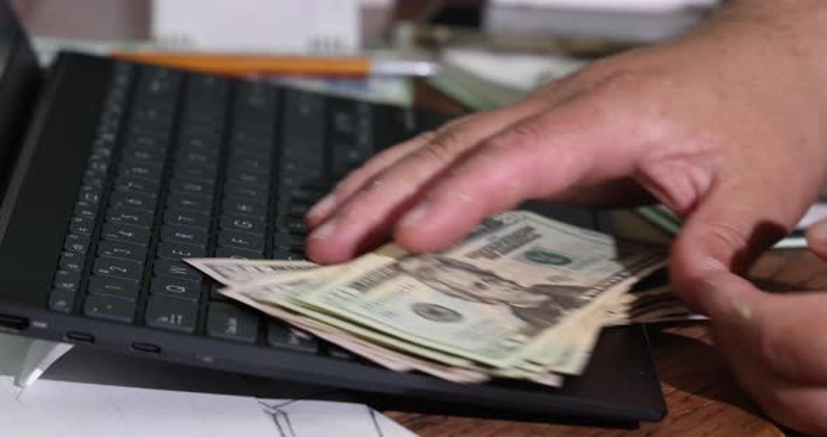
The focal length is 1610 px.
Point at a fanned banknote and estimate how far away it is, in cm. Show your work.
Pixel: (459, 300)
Edge pixels: (223, 292), (660, 266)
Size in pixels = sqrt((660 - 223)^2 + (292 - 266)^2) = 438 px
True size: about 14.4 cm
Depth = focal length * true size / size in pixels = 1610 * 14.4 / 438 = 52.9 cm
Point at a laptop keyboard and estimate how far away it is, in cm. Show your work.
Pixel: (205, 195)
Edge pixels: (48, 304), (398, 108)
Size in pixels = sqrt((398 - 48)^2 + (304 - 108)^2) = 401 px
True size: about 14.7 cm
Depth = focal length * true size / size in pixels = 1610 * 14.7 / 401 = 59.0 cm
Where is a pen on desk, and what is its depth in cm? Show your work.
Pixel: (282, 63)
Edge pixels: (114, 55), (436, 69)
Size in pixels = sqrt((436 - 114)^2 + (69 - 55)^2) = 322 px
True size: about 15.6 cm
Depth = focal length * true size / size in pixels = 1610 * 15.6 / 322 = 78.0 cm
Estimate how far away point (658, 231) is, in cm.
65.9
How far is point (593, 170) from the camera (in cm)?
58.7
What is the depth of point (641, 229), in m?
0.66
